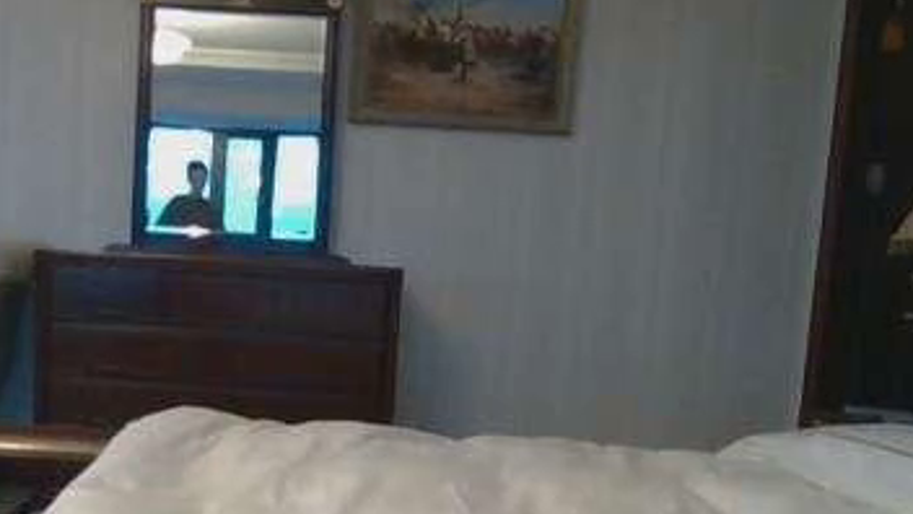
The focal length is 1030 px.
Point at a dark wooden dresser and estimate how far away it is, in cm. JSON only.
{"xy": [141, 333], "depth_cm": 321.5}
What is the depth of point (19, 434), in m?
1.80
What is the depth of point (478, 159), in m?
3.68
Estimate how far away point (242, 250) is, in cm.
366.7
